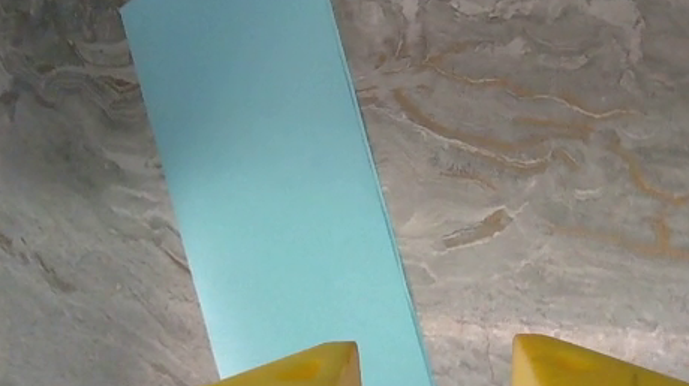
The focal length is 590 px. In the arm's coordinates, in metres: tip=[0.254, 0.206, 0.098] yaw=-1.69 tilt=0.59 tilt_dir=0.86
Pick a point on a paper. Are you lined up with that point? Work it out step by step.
Paper: pixel (271, 190)
Where the gripper would land: (577, 237)
Gap right in the image: about -0.111 m
Gap up in the image: about 0.005 m
Image right, in the arm's axes = (cos(yaw), sin(yaw)) = (cos(-1.69), sin(-1.69)) = (-0.119, -0.993)
Image up, in the arm's axes = (-sin(yaw), cos(yaw)) = (0.993, -0.119)
Move = gap right * image right + gap up * image up = -0.111 * (-0.119, -0.993) + 0.005 * (0.993, -0.119) = (0.018, 0.110) m
New position = tip + move = (0.254, 0.206) + (0.018, 0.110) = (0.272, 0.316) m
Length of the move = sqrt(0.018^2 + 0.110^2) = 0.111 m
Lined up (within 0.02 m)? 0.111 >= 0.02, so no
